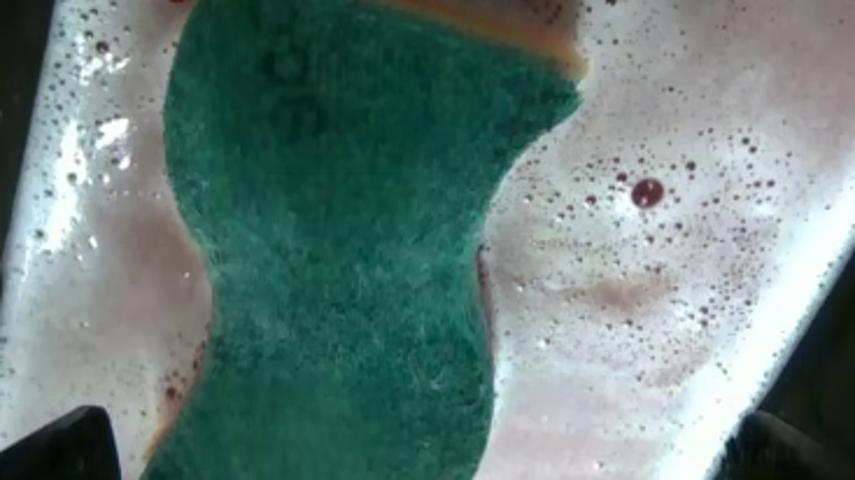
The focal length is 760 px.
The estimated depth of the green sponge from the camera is 14.3 centimeters.
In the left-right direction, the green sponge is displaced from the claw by 1.3 centimeters left.
